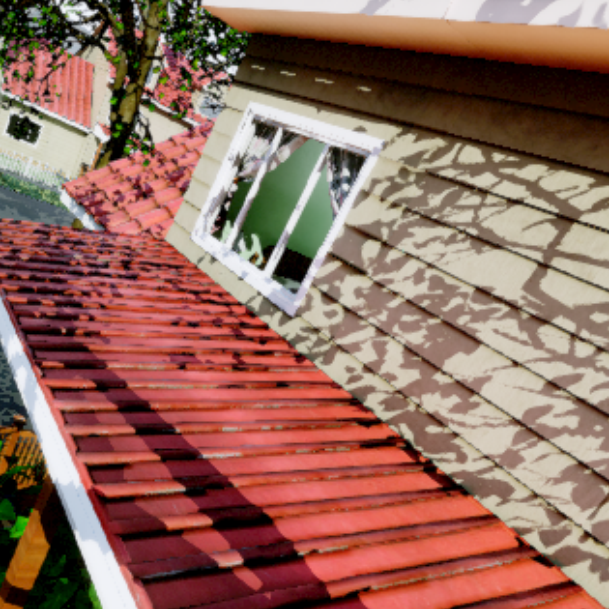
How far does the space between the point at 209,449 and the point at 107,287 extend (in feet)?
7.60

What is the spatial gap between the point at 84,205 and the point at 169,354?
679cm

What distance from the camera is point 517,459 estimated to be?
337cm

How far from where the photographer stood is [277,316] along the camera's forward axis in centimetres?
507

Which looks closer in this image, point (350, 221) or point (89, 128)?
point (350, 221)

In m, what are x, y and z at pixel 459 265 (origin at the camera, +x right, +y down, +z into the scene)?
(0.88, -0.20, 3.98)

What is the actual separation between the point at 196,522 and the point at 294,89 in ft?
14.0

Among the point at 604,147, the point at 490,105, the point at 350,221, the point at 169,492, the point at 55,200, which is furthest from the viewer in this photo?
the point at 55,200

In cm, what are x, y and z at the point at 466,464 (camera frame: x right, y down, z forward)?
(88, 90, 355)

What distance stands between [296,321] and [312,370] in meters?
0.55

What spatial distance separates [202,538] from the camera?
7.85 ft

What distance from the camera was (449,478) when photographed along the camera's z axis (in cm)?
356

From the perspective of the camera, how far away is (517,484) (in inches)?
131

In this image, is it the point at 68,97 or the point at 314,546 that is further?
the point at 68,97

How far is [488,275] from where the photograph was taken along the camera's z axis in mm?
3828

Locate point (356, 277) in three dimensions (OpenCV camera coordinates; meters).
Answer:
(0.33, -0.17, 4.57)

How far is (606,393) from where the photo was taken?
319 cm

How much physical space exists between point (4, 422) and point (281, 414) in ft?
22.8

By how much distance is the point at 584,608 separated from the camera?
283 centimetres

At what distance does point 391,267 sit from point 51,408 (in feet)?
7.98

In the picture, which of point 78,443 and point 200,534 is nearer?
point 200,534

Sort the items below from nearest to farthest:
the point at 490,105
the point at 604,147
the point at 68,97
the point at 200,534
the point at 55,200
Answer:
1. the point at 200,534
2. the point at 604,147
3. the point at 490,105
4. the point at 55,200
5. the point at 68,97

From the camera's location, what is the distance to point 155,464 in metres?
2.77
